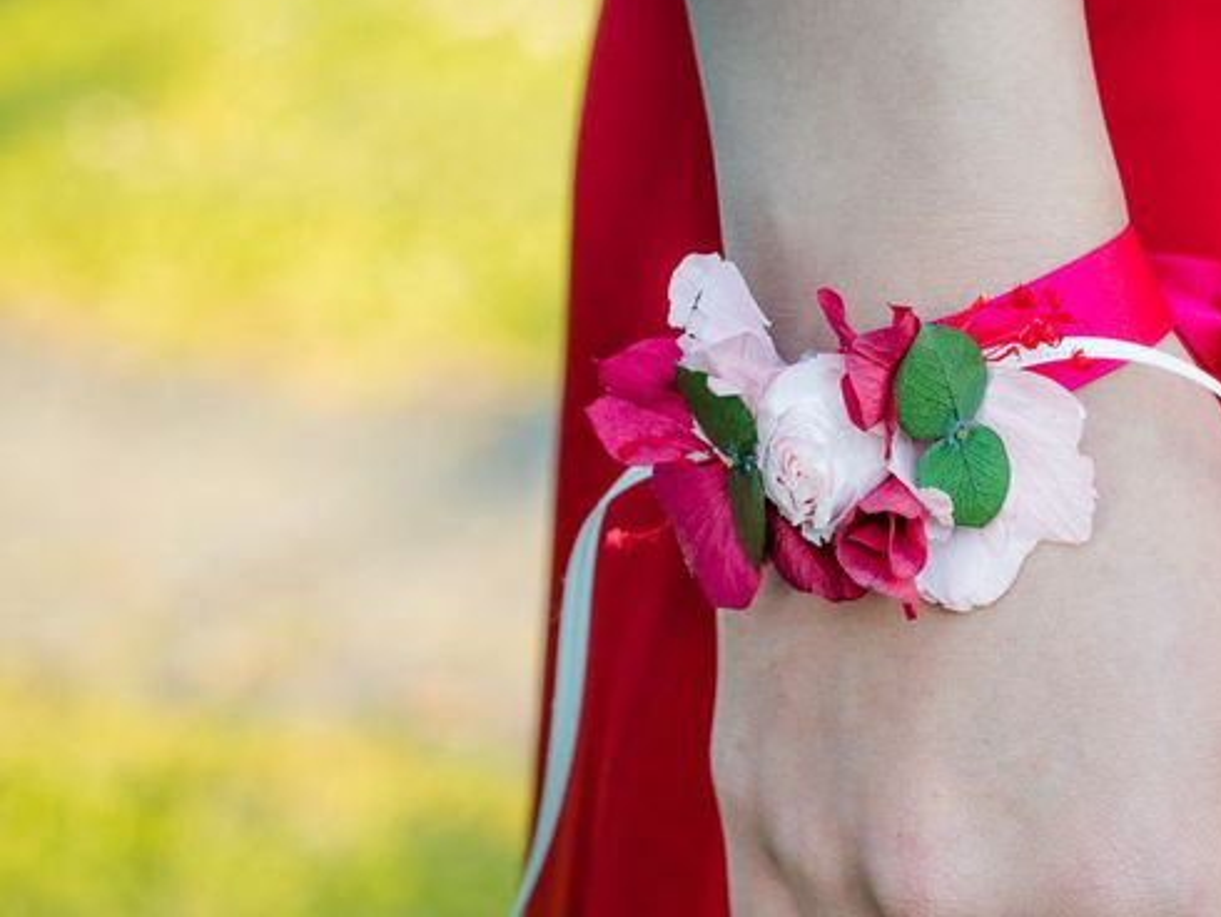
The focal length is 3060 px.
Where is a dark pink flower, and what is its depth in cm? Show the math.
Position in the image: (676, 464)
Edges: (619, 352), (743, 606)
Size in the image = √((743 - 619)² + (606 - 352)²) = 283 px
Physical size ≈ 4.0 cm
Distance from the camera = focal length · physical size / size in the image = 3060 · 4.0 / 283 = 43.3 cm
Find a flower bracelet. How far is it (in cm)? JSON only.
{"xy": [880, 444], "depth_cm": 41.6}
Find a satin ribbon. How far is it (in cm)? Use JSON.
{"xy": [1115, 305], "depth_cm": 41.7}
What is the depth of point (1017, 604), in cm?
40.4
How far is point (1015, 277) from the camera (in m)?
0.415
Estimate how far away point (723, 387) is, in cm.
42.2
